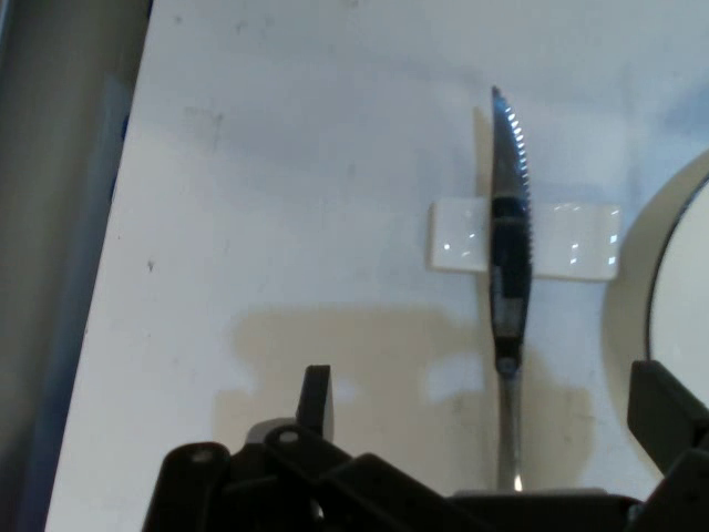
Checking: how far is the spot at x=656, y=131 from my camera right now?
(A) 73.7 cm
(B) 45.5 cm
(C) 28.1 cm
Answer:
C
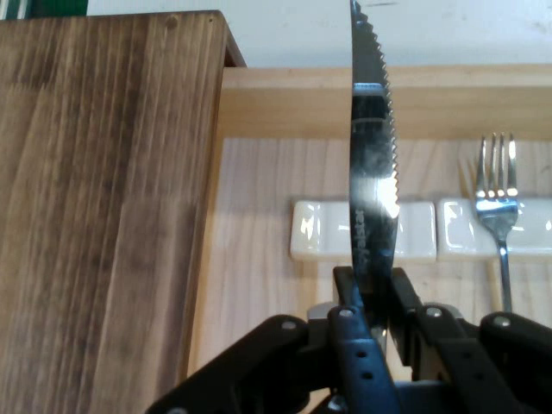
Checking: how far is the spot at x=435, y=196 from my camera right now?
(A) 40.0 cm
(B) 18.5 cm
(C) 86.7 cm
(D) 8.5 cm
Answer:
A
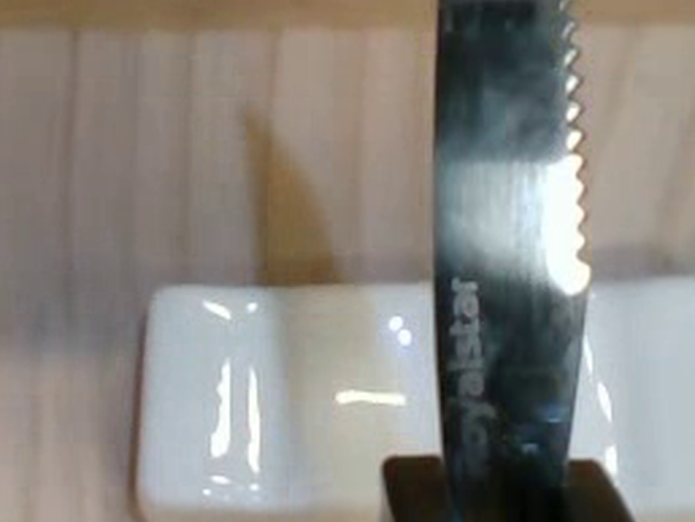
Checking: how far is the spot at x=598, y=155 from my camera right now?
(A) 31.8 cm
(B) 18.1 cm
(C) 10.3 cm
(D) 56.0 cm
Answer:
A
